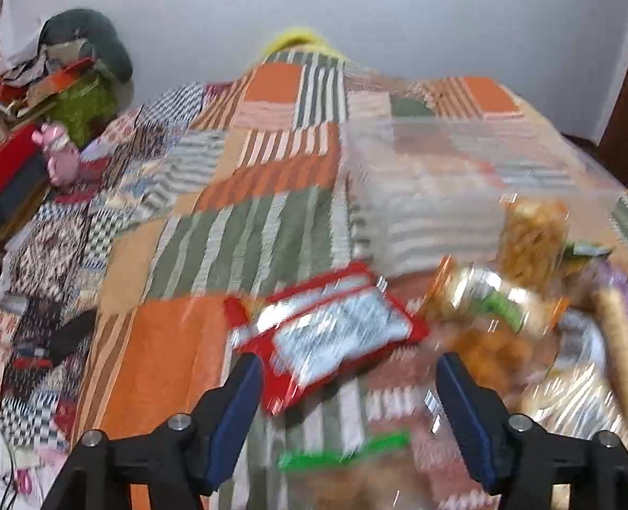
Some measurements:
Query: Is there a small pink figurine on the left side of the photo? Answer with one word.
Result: Yes
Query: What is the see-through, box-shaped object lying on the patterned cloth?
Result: It is a clear plastic container.
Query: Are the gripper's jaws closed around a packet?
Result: No, they are open and empty.
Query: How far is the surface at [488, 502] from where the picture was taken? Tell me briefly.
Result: Estimated at 12.3 cm.
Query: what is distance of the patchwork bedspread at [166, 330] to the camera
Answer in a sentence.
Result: The patchwork bedspread at [166, 330] sits about 24.7 cm away.
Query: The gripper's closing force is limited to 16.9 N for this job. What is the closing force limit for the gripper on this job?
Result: 16.9 N
